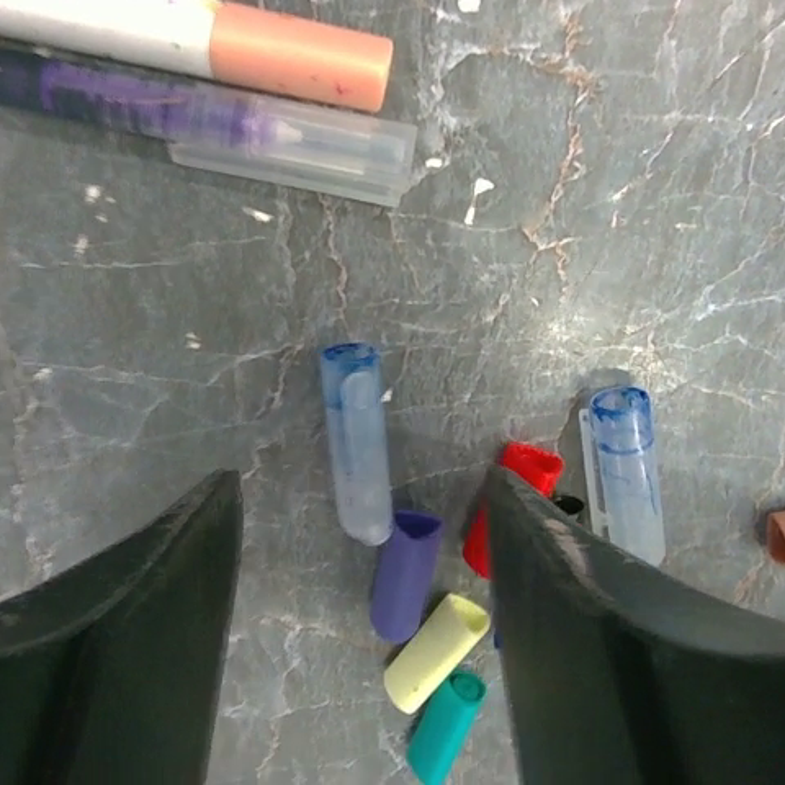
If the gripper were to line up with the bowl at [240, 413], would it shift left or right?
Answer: No bowl in this image.
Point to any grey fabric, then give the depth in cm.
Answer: No grey fabric in this image.
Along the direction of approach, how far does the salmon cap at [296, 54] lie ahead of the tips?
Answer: Approx. 4.0 centimeters.
